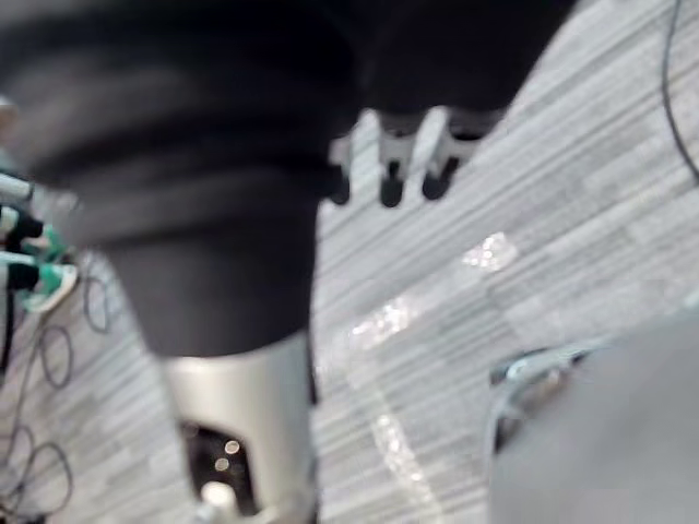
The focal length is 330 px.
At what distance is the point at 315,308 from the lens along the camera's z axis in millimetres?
716

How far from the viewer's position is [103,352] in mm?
1041

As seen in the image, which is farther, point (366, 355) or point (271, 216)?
point (366, 355)

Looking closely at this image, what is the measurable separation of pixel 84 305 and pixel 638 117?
5.046 feet

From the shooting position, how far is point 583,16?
22.45 inches

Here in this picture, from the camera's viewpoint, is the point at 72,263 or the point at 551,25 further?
the point at 72,263

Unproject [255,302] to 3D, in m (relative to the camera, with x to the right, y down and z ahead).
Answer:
(-0.015, 0.005, 0.059)

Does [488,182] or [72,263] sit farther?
[72,263]

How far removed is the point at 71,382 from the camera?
1.092m

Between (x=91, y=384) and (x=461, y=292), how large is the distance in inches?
45.19

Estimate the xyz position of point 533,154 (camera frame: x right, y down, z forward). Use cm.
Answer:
(33.4, -20.9, 57.0)

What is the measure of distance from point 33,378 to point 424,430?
1447mm

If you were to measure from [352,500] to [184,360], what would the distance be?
26.45 inches

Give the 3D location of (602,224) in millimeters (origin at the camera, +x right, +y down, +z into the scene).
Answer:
(402, -77, 505)

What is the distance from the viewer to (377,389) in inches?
24.33

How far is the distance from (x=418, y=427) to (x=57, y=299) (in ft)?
4.307

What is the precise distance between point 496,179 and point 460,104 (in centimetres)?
56.8

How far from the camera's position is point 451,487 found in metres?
0.529

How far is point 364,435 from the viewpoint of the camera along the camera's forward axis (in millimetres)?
613

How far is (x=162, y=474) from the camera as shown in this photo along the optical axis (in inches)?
32.56

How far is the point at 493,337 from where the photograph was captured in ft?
1.784

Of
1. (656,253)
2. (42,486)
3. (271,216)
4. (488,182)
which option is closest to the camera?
(271,216)

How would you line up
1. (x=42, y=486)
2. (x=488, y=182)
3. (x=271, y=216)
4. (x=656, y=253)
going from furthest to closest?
(x=42, y=486) > (x=488, y=182) > (x=656, y=253) > (x=271, y=216)
